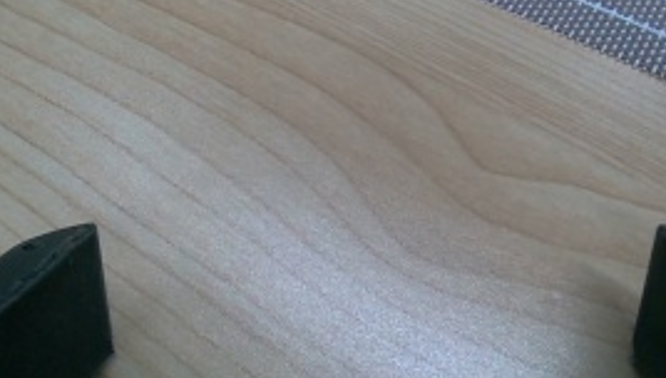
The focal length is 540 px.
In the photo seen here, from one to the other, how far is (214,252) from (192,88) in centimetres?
4.0

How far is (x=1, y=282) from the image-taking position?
0.065m

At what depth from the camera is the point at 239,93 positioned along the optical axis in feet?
0.397

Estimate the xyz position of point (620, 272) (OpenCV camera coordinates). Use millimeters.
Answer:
(54, 16, 102)

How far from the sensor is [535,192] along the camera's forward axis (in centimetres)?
11.0

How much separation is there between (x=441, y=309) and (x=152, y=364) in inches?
2.05

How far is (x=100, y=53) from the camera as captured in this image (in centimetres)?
12.6

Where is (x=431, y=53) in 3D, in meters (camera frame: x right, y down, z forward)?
(0.023, -0.031, 0.127)

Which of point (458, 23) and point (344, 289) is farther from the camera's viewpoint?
point (458, 23)

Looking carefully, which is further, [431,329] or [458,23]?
[458,23]

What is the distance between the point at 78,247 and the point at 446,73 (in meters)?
0.086

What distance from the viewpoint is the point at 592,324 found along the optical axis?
97mm

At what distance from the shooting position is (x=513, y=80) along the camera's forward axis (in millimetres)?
124

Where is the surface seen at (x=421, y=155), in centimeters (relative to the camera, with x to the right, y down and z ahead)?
(1.8, -0.7, 11.4)

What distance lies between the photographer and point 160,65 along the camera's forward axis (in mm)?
124

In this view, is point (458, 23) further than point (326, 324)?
Yes

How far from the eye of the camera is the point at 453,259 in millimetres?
103

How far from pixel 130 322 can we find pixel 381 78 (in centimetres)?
7.4

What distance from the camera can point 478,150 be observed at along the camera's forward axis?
115mm

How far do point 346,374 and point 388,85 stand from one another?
0.064 meters

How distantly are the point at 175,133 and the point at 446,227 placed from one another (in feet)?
0.197
